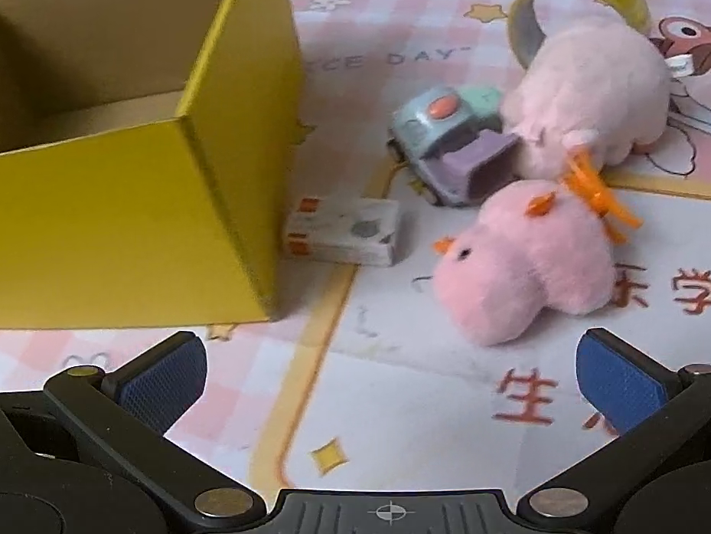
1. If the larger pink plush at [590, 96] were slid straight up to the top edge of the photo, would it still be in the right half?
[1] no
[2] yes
[2]
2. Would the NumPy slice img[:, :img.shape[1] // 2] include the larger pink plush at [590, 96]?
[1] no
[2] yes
[1]
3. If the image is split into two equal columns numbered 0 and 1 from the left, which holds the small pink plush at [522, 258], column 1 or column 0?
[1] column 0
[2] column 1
[2]
